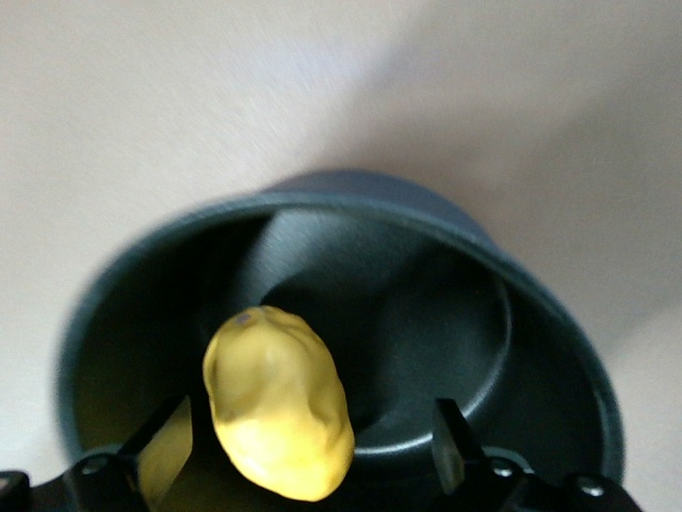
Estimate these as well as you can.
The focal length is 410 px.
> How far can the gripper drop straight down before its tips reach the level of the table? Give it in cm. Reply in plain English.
I'd estimate 4.9 cm.
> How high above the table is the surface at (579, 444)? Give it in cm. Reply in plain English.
Its height is 5.9 cm.
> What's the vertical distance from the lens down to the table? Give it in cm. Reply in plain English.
The camera is at 18.1 cm.
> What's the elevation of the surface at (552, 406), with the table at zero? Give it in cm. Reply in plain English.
It's 4.2 cm up.
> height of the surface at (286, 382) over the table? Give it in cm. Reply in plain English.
It's 6.1 cm up.
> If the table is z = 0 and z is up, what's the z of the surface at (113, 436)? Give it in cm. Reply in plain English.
Its height is 7.6 cm.
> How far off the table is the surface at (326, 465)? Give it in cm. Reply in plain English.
Its height is 6.5 cm.
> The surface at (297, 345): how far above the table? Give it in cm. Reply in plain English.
Its height is 5.2 cm.
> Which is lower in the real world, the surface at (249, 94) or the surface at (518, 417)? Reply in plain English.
The surface at (249, 94) is lower.
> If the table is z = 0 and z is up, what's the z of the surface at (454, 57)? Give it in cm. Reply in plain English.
It's 0.0 cm up.
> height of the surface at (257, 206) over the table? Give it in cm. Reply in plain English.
It's 8.3 cm up.
